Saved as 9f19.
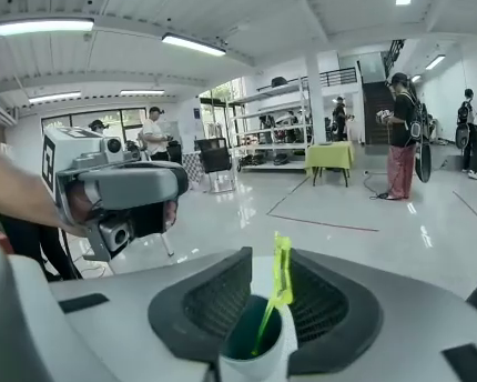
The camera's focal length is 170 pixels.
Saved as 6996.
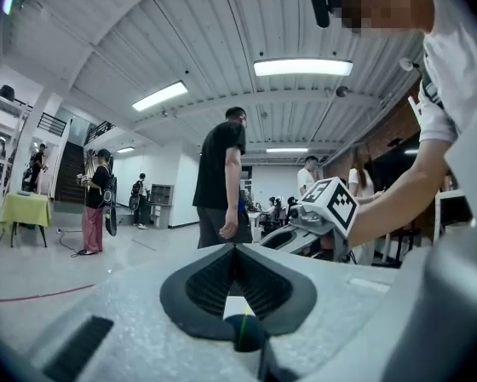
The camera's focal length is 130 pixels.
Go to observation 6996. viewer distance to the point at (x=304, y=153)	413 centimetres
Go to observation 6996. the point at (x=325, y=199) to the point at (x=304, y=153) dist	473 centimetres
